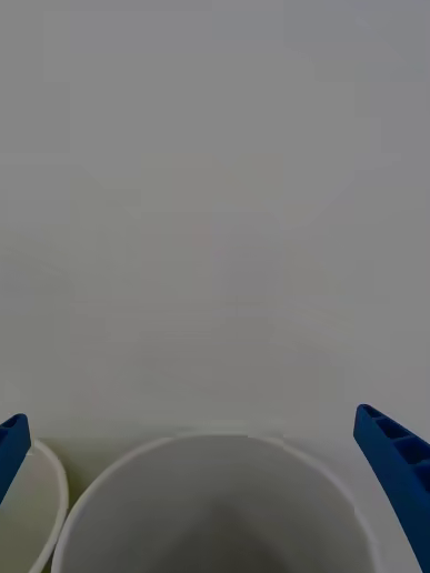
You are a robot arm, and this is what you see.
camera-nearest of the spot at 159,565 and the spot at 256,177: the spot at 256,177
the spot at 342,143 distance to camera: 277 millimetres
the spot at 223,323 to the spot at 210,143 straight line: 129 millimetres
distance from camera to the spot at 210,143: 283 millimetres
relative depth the spot at 223,323 wrt the spot at 398,138: 57 millimetres
camera range to the spot at 149,344: 343 millimetres
